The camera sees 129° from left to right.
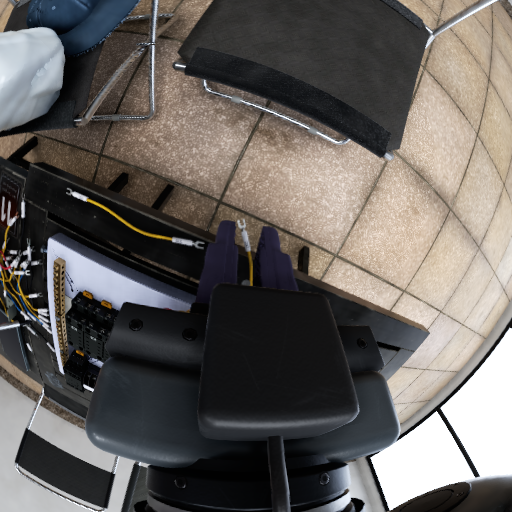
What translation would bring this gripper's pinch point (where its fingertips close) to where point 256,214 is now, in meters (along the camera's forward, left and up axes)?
(0.477, -0.009, 0.106)

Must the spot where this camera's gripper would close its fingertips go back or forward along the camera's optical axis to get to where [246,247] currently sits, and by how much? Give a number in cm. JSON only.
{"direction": "forward", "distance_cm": 3.1}

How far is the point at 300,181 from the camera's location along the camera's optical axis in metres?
0.606

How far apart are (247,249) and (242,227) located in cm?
1.9

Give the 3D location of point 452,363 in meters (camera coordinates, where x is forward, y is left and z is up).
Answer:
(1.191, -1.577, -0.862)

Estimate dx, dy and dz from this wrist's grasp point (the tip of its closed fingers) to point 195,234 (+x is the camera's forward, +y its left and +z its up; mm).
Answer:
(27, 43, 7)

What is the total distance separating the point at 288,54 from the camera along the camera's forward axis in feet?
0.795

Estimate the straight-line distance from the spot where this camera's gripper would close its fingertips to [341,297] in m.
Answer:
0.126

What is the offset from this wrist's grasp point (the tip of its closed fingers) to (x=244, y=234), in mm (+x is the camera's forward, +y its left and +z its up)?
(28, 2, 7)

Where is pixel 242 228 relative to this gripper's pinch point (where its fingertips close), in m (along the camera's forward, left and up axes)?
(0.028, 0.004, 0.012)

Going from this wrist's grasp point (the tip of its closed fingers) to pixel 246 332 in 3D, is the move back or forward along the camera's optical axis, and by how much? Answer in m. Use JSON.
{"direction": "back", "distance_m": 0.113}

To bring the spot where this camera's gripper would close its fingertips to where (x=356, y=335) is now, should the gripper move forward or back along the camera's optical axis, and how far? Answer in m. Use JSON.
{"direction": "back", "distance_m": 0.081}

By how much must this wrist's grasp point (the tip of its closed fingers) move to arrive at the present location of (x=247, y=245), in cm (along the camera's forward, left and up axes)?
(3.0, 0.0, -0.2)

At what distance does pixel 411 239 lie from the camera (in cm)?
70.9

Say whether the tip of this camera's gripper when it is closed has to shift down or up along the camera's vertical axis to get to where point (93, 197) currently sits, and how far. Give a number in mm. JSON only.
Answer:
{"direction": "up", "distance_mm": 41}

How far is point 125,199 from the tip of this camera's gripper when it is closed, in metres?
0.119

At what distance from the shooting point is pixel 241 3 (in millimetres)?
196

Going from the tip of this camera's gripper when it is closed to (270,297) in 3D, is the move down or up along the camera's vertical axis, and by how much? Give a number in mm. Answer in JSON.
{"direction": "down", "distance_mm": 21}
